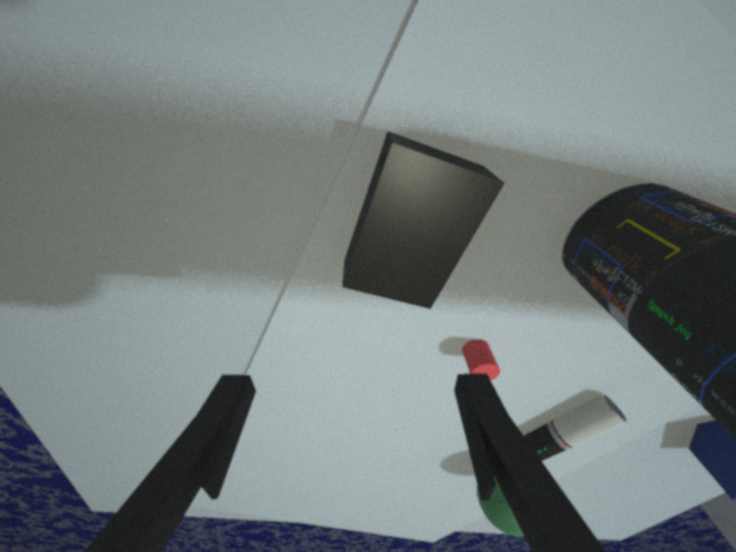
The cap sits 0.10 m from the gripper's fingertips.
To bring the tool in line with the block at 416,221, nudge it right.
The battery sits 0.21 m from the gripper's fingertips.
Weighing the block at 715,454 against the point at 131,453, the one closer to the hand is the point at 131,453.
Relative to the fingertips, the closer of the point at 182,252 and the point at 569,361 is the point at 182,252.
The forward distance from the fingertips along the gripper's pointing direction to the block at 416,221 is 0.04 m.
